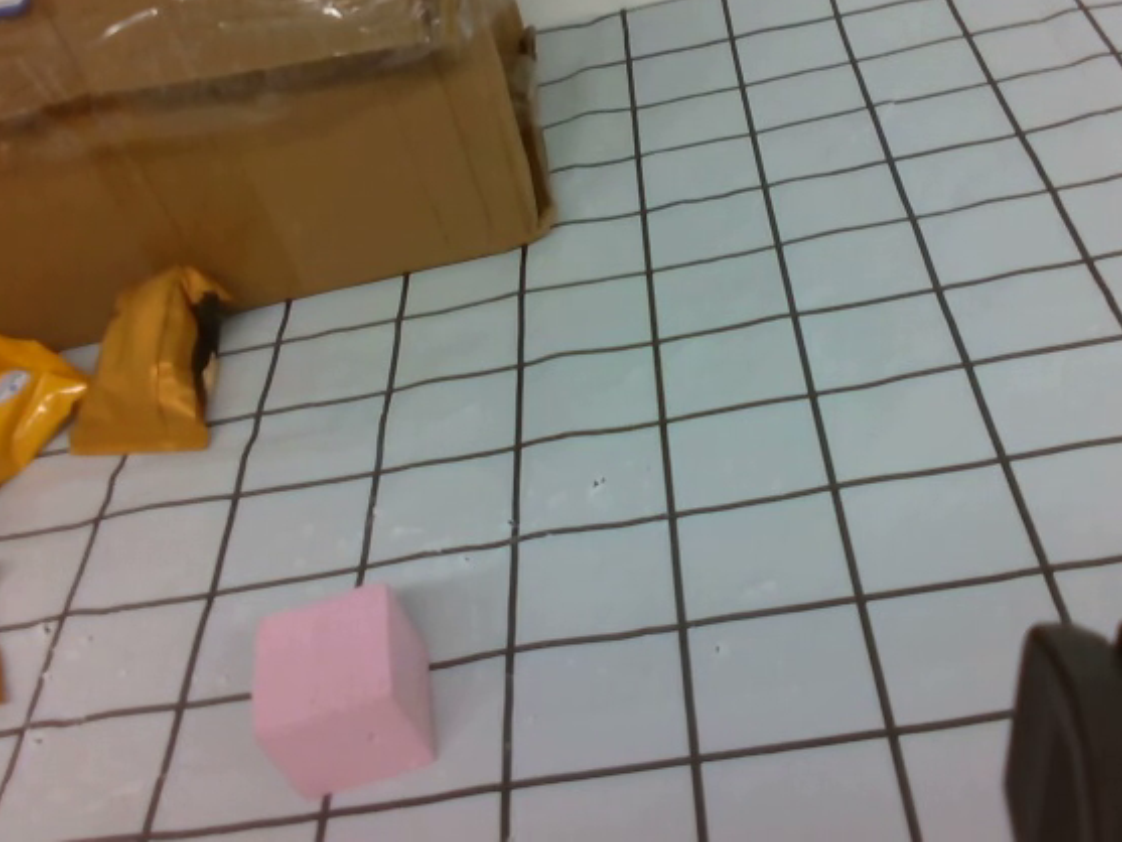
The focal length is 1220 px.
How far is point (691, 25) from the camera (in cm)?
62.2
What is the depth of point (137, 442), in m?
0.452
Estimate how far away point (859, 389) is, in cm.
42.1
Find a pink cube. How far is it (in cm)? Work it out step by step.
Position in the image: (341, 687)
Endpoints: (317, 602), (365, 784)
Span in pixels = sqrt((365 - 317)^2 + (784 - 602)^2) = 188 px
Actual span: about 5.1 cm
Distance = focal length * actual span / span in pixels = 1220 * 5.1 / 188 = 33.1 cm
